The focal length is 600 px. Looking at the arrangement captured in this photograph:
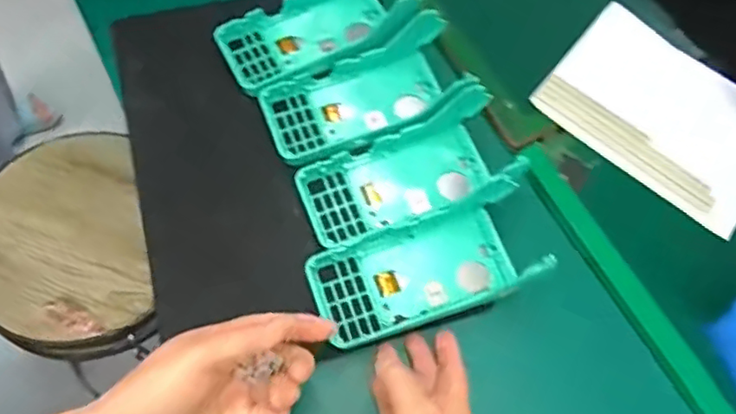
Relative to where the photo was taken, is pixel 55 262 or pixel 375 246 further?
pixel 55 262

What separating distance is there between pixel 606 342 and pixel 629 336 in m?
0.02

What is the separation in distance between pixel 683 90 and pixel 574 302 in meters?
0.23

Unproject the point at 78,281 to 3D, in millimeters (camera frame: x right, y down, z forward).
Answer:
(-354, 90, 733)

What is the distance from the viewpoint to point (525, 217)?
519 millimetres

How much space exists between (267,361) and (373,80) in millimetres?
282

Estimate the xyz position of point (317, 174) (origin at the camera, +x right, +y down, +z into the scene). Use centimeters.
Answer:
(-4.2, -2.7, 49.1)

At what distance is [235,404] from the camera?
0.36 meters

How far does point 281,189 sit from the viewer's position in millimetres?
492

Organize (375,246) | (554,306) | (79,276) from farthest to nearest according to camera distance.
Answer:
(79,276)
(554,306)
(375,246)

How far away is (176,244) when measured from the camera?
463 millimetres

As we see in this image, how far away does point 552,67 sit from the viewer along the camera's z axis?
1.802 feet

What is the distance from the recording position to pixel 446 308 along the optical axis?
1.492 feet

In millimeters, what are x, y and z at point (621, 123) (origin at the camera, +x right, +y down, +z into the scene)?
(229, -75, 538)

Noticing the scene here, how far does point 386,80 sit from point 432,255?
17.5cm

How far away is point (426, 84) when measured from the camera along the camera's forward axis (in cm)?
53.9

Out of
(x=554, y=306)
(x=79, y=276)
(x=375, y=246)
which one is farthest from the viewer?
(x=79, y=276)

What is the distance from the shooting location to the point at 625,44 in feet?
1.84

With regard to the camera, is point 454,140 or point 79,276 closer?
point 454,140

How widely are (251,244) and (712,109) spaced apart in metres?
0.43

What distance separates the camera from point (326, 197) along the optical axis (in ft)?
1.61

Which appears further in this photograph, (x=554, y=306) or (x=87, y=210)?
(x=87, y=210)

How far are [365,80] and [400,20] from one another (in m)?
0.06
